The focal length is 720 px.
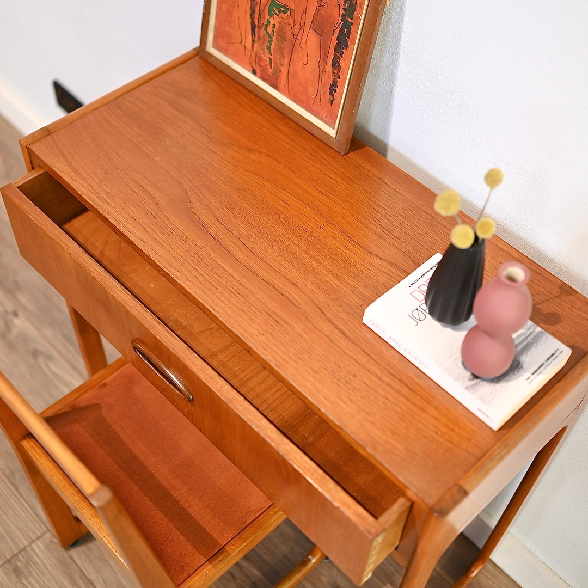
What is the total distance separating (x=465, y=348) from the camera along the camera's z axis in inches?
32.8

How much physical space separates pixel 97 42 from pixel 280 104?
74cm

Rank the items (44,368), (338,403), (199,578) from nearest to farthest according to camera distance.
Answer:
(338,403) < (199,578) < (44,368)

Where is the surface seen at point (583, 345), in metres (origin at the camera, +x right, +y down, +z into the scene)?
(0.37, 0.07, 0.92)

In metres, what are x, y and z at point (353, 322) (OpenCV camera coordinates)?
(0.08, 0.04, 0.92)

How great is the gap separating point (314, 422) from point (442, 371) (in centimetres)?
19

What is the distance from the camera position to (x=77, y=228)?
116cm

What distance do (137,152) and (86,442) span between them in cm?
47

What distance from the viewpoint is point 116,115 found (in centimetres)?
115

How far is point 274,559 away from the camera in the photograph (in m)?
1.47

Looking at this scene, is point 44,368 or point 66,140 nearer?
point 66,140

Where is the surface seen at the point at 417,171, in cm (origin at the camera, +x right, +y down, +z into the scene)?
(19, -19, 112)

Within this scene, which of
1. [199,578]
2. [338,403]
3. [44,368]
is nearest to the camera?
[338,403]

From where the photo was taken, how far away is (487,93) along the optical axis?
943 millimetres

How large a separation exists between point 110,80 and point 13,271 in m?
0.56

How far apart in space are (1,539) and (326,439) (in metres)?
0.89

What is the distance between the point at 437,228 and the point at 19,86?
156cm

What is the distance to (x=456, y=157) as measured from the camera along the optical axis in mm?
1044

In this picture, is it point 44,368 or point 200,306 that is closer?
point 200,306

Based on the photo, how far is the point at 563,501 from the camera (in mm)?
1290

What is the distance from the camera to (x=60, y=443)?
0.78 m

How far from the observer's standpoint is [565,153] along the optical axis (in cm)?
90
